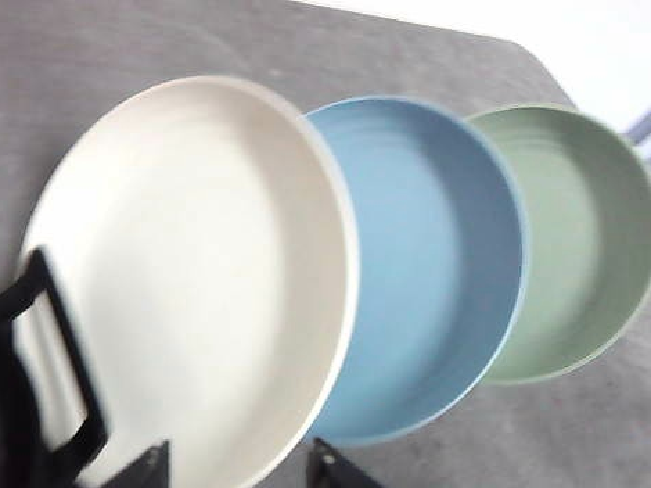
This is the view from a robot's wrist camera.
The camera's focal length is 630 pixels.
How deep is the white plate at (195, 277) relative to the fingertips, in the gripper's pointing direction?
195 mm
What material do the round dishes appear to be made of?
Apparently smooth, matte plastic
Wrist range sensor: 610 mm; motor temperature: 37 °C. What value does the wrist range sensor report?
The wrist range sensor reports 610 mm.
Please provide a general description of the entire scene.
Three round, shallow dishes in cream, blue and green overlap in a row on a grey surface. Dark parts of what appears to be a gripper are visible at the left and lower edges, and a bright white area occupies the upper right corner. The image is slightly blurred.
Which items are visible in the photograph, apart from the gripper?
Three round dishes on a grey surface
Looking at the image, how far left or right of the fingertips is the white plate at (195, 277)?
left 23 mm
